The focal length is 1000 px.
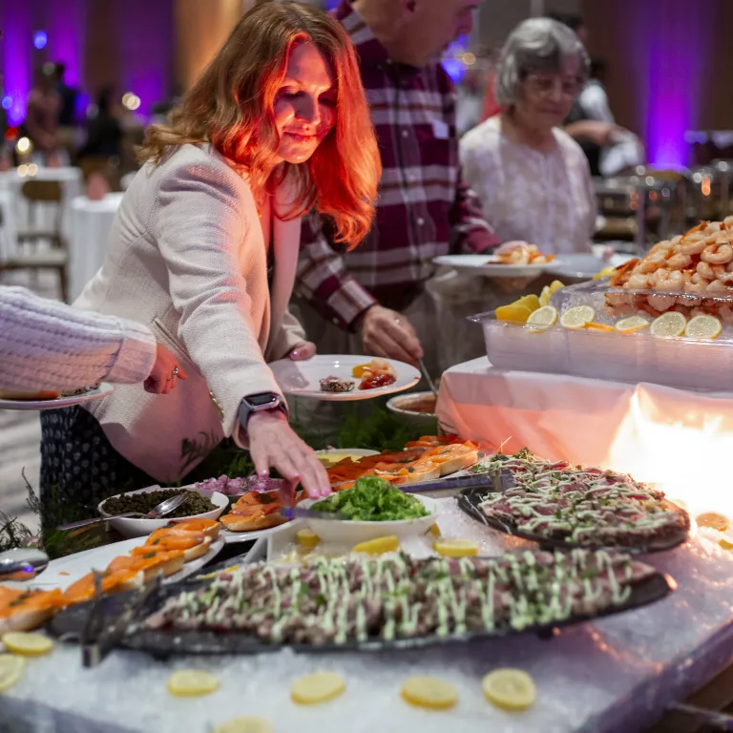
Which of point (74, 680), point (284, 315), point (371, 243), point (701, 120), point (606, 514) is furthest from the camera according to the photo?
point (701, 120)

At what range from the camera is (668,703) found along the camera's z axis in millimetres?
1155

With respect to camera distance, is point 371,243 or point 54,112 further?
point 54,112

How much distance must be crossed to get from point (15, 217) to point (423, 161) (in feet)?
23.6

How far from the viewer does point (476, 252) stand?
3062 mm

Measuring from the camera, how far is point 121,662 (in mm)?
1139

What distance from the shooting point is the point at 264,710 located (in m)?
1.04

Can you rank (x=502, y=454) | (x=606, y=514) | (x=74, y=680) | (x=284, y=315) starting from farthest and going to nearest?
1. (x=284, y=315)
2. (x=502, y=454)
3. (x=606, y=514)
4. (x=74, y=680)

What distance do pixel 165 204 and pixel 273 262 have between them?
0.33 meters

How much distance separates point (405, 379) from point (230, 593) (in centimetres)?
81

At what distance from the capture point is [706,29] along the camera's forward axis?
36.4 feet

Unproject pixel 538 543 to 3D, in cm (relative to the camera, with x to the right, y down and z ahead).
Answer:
(24, 24, 137)

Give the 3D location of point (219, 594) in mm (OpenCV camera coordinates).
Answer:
(-179, 278, 1222)

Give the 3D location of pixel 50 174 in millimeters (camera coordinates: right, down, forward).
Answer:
(-3081, -1873, 9742)

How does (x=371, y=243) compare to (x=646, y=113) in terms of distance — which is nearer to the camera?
(x=371, y=243)

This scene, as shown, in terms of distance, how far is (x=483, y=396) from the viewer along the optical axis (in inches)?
79.0

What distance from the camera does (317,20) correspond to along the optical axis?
5.90 feet

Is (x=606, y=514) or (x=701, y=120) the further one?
(x=701, y=120)

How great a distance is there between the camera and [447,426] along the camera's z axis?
209 cm

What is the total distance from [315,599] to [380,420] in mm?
1365

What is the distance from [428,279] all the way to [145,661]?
6.82 feet

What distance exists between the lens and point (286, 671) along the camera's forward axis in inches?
43.8

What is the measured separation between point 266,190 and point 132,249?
11.4 inches
